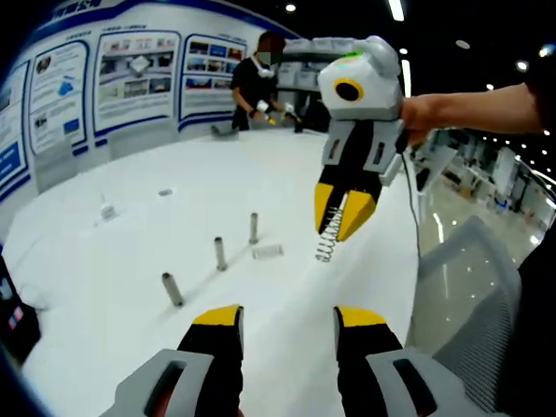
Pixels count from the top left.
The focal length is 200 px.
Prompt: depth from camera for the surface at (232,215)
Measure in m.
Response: 0.406

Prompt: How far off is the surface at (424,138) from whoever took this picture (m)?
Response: 0.195

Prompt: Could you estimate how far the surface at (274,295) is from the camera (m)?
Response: 0.249

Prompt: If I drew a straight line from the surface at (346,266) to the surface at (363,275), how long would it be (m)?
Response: 0.033

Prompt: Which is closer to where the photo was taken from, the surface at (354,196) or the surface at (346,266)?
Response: surface at (354,196)

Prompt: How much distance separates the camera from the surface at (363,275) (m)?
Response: 0.291

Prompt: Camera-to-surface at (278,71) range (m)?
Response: 2.391

